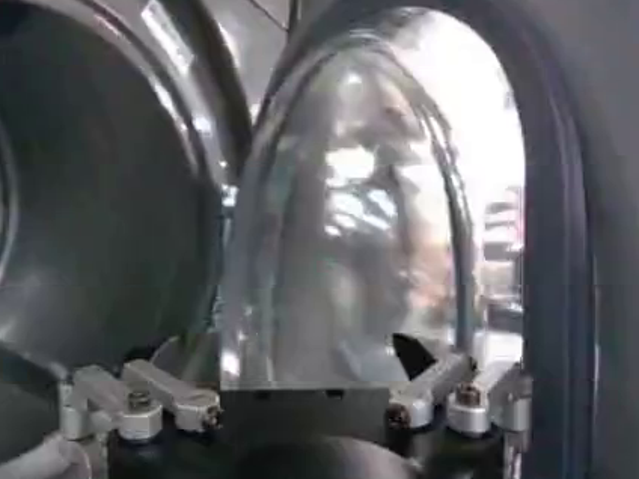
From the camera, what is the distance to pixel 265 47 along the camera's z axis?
0.608 metres

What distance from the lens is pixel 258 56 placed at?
23.40 inches

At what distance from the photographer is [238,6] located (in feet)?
1.794

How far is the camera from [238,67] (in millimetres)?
550

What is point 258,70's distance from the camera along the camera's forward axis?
59.7 cm
